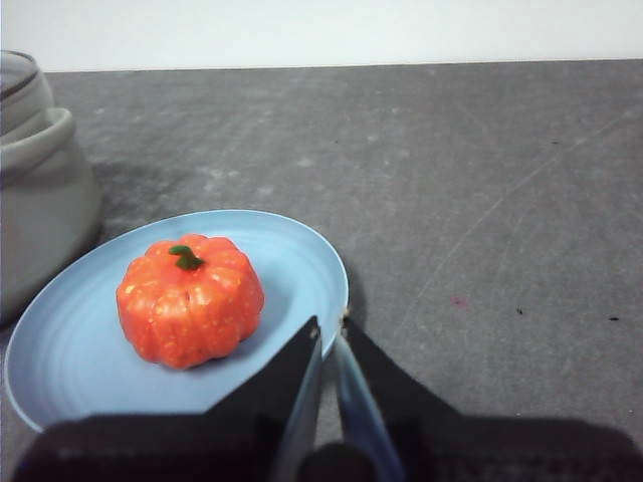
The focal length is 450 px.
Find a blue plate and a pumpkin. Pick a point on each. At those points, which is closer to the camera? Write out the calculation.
Blue plate: at (60, 342), depth ≈ 28.0 cm
Pumpkin: at (189, 299), depth ≈ 23.6 cm
Compare the depths: 23.6 < 28.0
Closer to the camera: pumpkin
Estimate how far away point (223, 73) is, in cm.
75.0
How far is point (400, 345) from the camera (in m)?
0.27
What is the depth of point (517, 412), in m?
0.23
